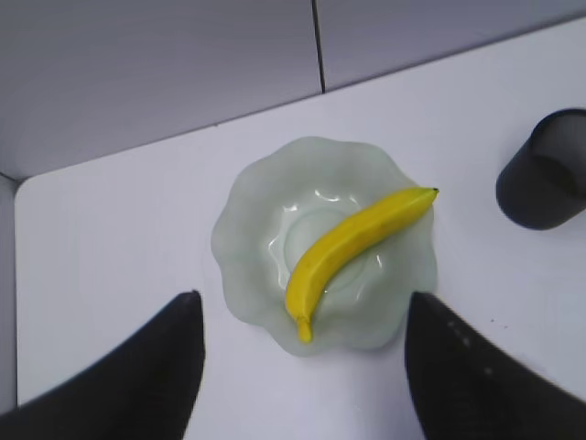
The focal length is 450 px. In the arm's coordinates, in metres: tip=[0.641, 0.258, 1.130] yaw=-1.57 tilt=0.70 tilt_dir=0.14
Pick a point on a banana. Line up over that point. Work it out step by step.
Banana: at (401, 208)
Spot straight below the gripper: (337, 351)
Gap right in the image ≈ 0.066 m
Gap up in the image ≈ 0.131 m
Image right, in the arm's axes = (cos(yaw), sin(yaw)) = (cos(-1.57), sin(-1.57)) = (0.001, -1.000)
Image up, in the arm's axes = (-sin(yaw), cos(yaw)) = (1.000, 0.001)
Move = gap right × image right + gap up × image up = 0.066 × (0.001, -1.000) + 0.131 × (1.000, 0.001) = (0.131, -0.066) m
New position = tip + move = (0.641, 0.258) + (0.131, -0.066) = (0.772, 0.192) m
Distance to move = √(0.131² + (-0.066)²) = 0.147 m
Lined up to begin with (within 0.02 m)? 0.147 ≥ 0.02, so no
